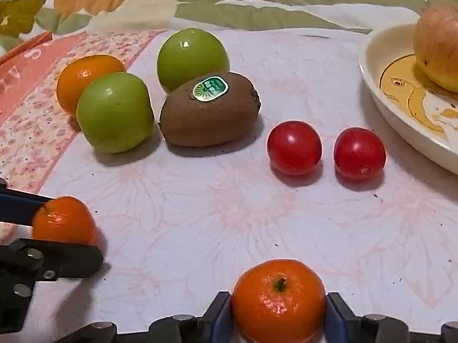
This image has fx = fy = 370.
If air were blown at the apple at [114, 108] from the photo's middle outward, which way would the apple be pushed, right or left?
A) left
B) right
A) left
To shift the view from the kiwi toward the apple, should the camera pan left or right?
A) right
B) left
B) left
